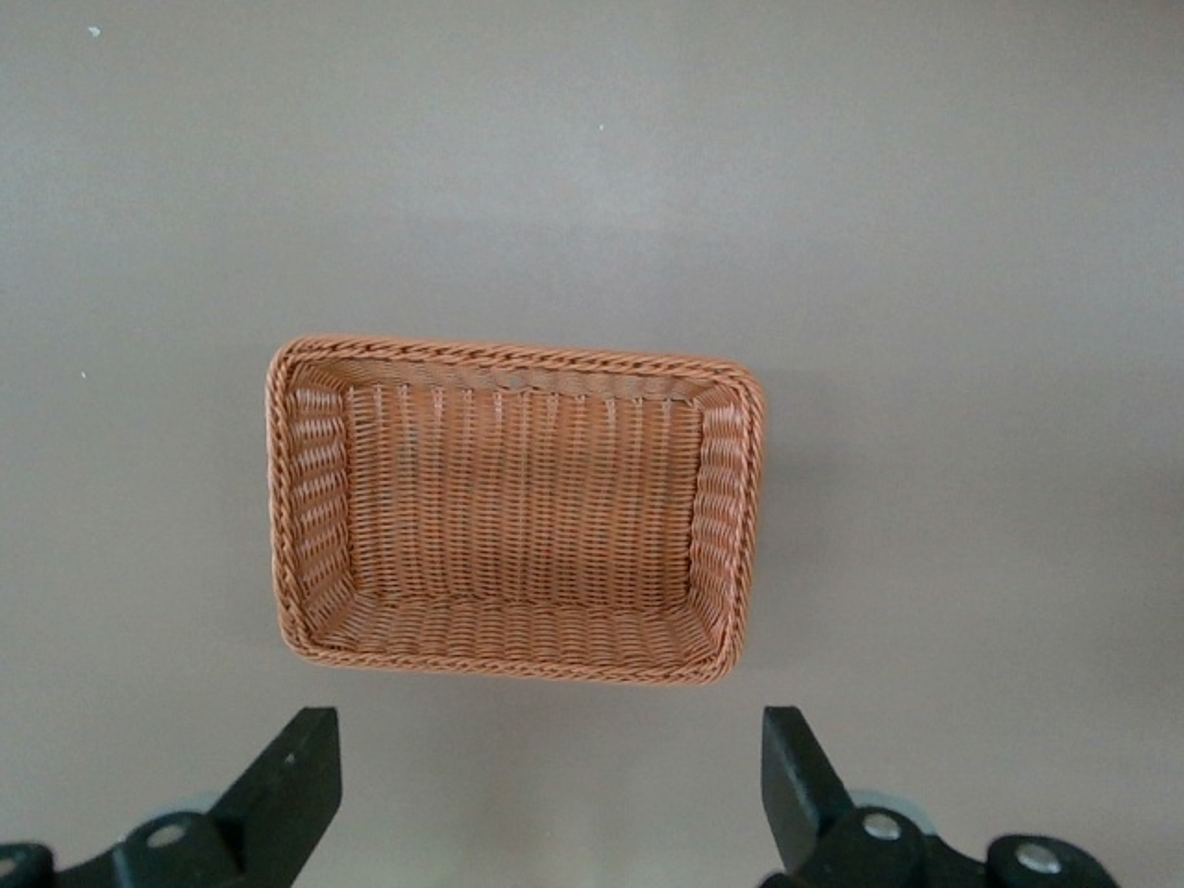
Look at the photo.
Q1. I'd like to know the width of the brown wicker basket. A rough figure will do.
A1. 241 millimeters

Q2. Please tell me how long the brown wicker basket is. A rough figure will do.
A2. 343 millimeters

